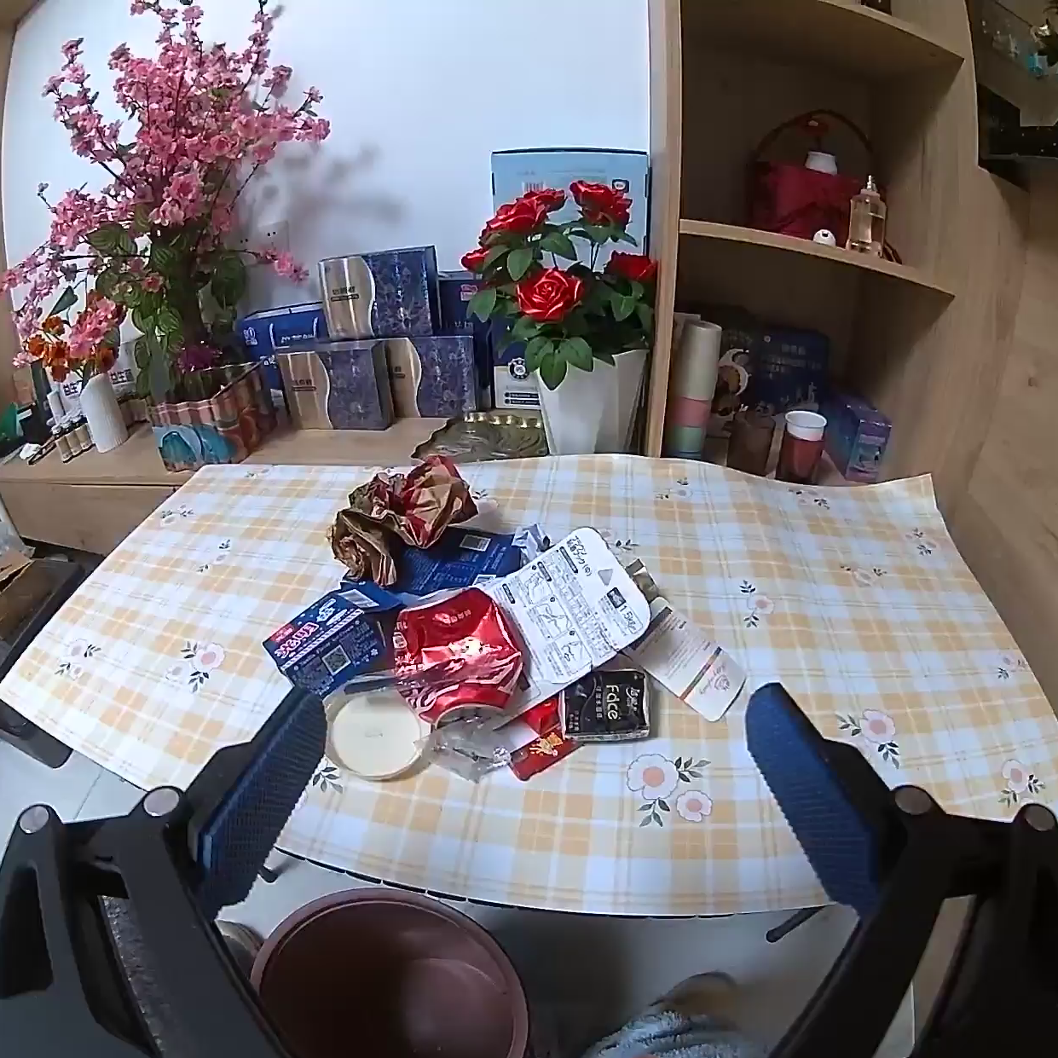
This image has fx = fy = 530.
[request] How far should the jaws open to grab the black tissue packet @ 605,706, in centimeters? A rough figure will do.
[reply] 6 centimeters
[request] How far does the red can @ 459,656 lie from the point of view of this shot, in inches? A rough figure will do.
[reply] 15 inches
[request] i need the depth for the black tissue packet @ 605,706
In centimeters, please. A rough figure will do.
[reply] 37 centimeters
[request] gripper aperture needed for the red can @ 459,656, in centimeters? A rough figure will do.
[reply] 10 centimeters
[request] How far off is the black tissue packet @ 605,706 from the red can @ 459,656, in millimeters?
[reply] 114 millimeters
